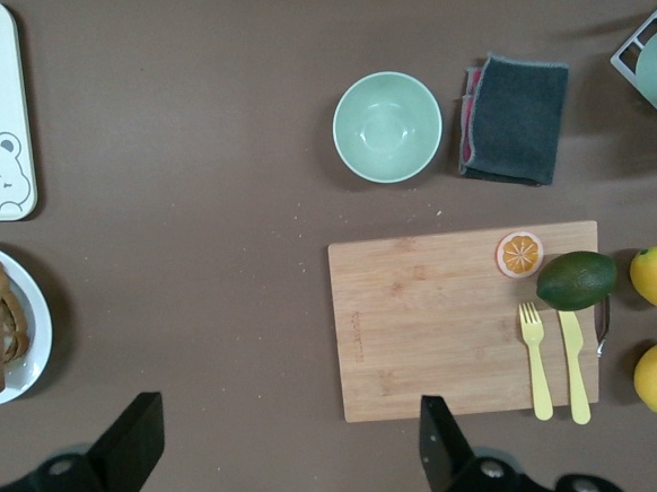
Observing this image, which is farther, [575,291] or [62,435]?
[62,435]

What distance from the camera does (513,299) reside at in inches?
21.38

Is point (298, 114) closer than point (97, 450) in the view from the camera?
No

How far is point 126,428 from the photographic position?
12.3 cm

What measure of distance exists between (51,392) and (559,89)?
0.767 meters

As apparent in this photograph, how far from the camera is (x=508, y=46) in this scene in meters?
0.518

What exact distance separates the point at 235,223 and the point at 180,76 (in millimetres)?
194

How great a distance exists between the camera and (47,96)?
543mm

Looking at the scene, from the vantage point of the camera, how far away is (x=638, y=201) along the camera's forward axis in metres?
0.537

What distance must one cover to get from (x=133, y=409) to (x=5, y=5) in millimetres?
625

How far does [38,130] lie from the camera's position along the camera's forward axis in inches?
21.62

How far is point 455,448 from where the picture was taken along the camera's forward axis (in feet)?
0.376

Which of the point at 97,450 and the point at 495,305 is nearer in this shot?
the point at 97,450

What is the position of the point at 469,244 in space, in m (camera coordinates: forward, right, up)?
(0.537, 0.172, 0.002)

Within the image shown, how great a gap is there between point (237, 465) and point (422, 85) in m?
0.550

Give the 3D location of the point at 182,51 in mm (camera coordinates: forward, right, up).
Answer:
(530, -179, 239)

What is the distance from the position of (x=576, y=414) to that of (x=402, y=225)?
0.331 meters

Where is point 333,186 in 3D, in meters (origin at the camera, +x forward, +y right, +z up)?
(0.547, 0.006, 0.074)

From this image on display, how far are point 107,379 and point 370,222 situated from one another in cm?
41.8

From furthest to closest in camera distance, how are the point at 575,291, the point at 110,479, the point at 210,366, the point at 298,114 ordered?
1. the point at 210,366
2. the point at 298,114
3. the point at 575,291
4. the point at 110,479

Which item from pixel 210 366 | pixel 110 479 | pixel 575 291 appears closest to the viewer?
pixel 110 479

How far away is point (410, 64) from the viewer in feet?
1.719

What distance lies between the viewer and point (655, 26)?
50.3 centimetres
